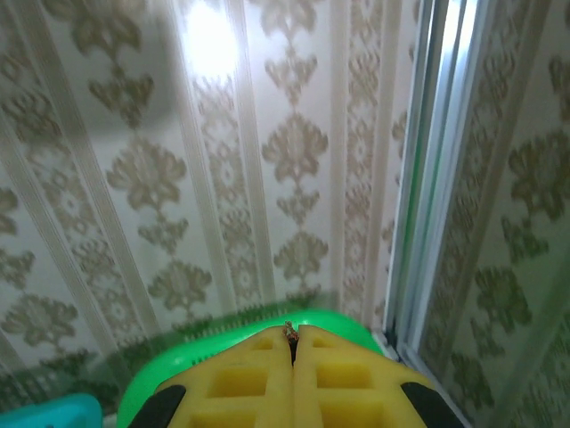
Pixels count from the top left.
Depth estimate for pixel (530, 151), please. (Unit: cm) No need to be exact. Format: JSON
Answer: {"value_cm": 28}
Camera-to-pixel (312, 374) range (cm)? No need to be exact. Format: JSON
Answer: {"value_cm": 7}
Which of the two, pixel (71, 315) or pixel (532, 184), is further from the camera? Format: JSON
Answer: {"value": "pixel (71, 315)"}
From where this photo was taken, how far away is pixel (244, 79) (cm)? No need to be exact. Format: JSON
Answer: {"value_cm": 30}
